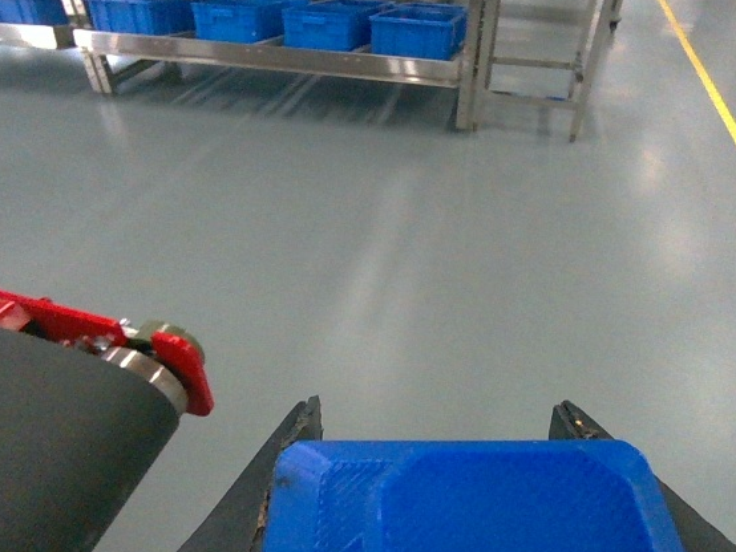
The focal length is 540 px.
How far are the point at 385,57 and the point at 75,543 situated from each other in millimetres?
2313

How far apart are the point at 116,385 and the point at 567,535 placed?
42.6cm

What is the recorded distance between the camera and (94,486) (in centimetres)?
38.8

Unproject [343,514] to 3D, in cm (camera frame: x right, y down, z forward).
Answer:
(-0.3, 2.7, 5.9)

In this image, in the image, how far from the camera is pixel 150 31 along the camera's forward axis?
8.496ft

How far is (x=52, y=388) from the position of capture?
0.404 metres

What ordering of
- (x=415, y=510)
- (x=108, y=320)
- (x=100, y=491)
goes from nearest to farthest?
(x=415, y=510) → (x=100, y=491) → (x=108, y=320)

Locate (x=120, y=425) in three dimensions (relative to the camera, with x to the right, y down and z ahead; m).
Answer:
(-0.190, 0.116, 0.414)

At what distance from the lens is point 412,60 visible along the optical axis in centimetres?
234.9

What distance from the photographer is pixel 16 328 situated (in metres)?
0.474

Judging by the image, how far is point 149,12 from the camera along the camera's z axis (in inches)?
99.87

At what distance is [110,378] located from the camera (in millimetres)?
425

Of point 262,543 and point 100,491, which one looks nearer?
point 262,543

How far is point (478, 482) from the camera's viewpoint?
0.061m

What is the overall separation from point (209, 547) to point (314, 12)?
2649 millimetres

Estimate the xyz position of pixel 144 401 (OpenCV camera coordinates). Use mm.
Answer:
(-181, 103, 438)

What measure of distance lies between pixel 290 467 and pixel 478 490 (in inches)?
0.94

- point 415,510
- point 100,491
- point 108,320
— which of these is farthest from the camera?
point 108,320

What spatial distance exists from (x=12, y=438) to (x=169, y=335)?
133mm

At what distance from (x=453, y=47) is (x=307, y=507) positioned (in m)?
2.629

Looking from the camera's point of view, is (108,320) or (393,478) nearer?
(393,478)

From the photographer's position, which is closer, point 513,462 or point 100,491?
point 513,462

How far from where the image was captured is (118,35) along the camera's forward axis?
103.89 inches
